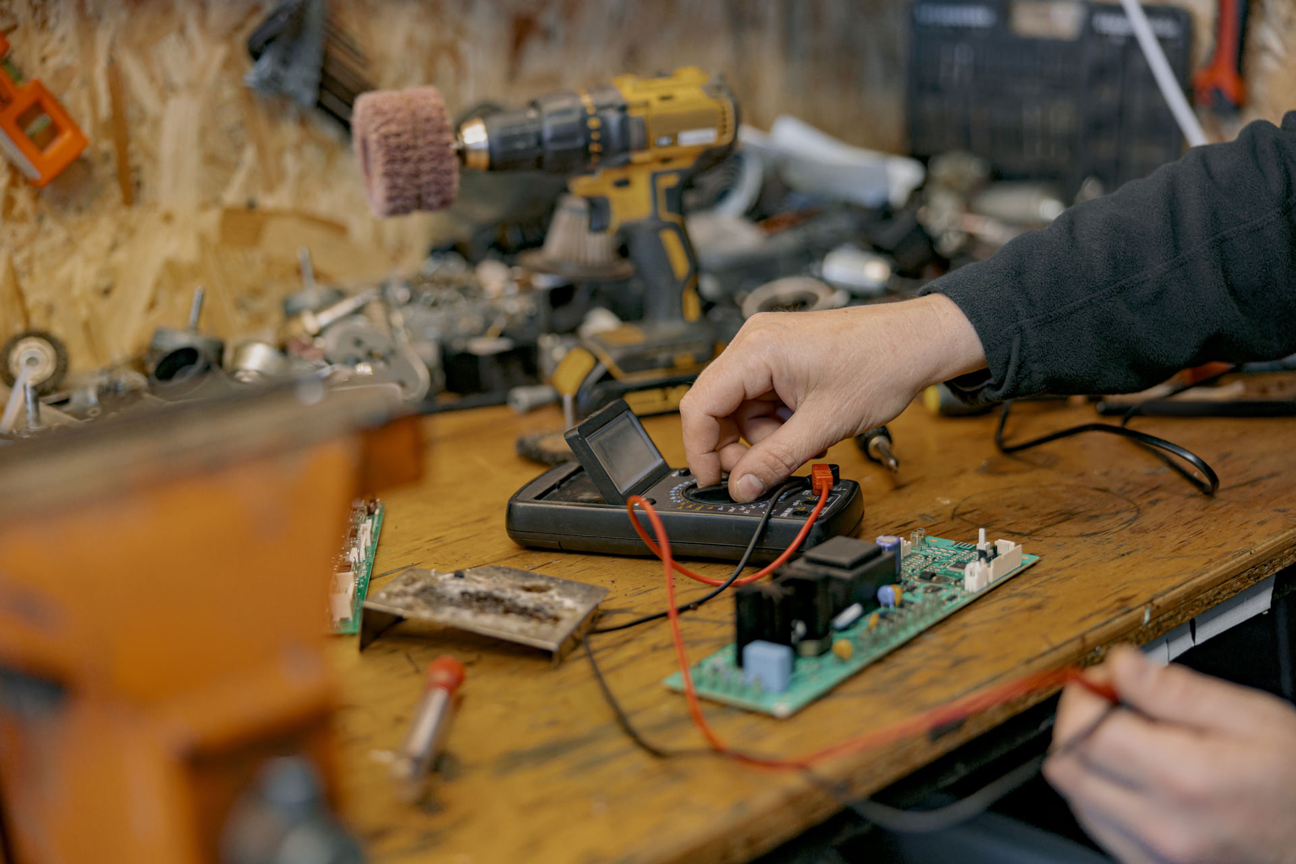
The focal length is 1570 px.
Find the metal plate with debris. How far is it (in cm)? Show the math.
Location: (487, 604)
Endpoints: (366, 601), (597, 609)
Size in pixels = sqrt((597 - 366)^2 + (609 - 601)^2) = 231 px
Actual size: about 10.8 cm
Distance = focal length * actual size / size in pixels = 1570 * 10.8 / 231 = 73.4 cm
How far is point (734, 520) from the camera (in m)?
0.80
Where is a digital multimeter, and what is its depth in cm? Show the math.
Location: (669, 490)
Endpoints: (518, 490), (858, 524)
Size in pixels = sqrt((858 - 518)^2 + (524 - 490)^2) = 342 px
Actual size: about 18.0 cm
Distance = focal length * actual size / size in pixels = 1570 * 18.0 / 342 = 82.6 cm
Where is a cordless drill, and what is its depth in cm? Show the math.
Location: (604, 171)
Endpoints: (366, 94), (715, 342)
Size in pixels = sqrt((715 - 366)^2 + (342 - 94)^2) = 428 px
Actual size: about 29.4 cm
Distance = focal length * actual size / size in pixels = 1570 * 29.4 / 428 = 107.8 cm
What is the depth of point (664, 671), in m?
0.71
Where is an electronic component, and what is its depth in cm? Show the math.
Location: (862, 624)
Endpoints: (676, 689), (1018, 544)
Size in pixels = sqrt((1018 - 676)^2 + (689 - 544)^2) = 371 px
Actual size: about 17.1 cm
Distance = focal length * actual size / size in pixels = 1570 * 17.1 / 371 = 72.4 cm
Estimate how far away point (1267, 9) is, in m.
1.35
